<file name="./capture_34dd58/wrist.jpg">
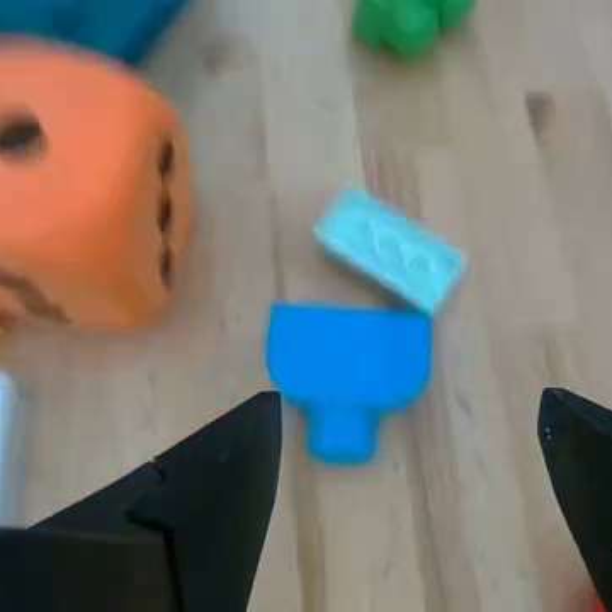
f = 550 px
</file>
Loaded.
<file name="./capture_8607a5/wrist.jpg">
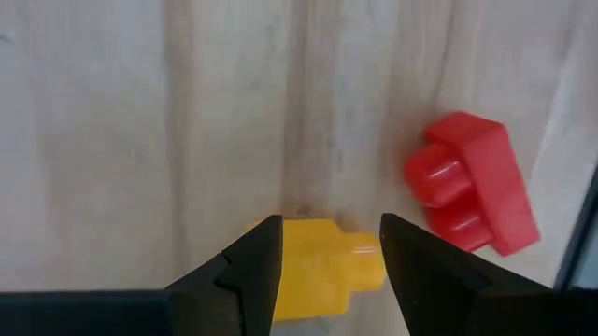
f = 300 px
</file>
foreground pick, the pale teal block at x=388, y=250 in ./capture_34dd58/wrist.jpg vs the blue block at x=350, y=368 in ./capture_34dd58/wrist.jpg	the blue block
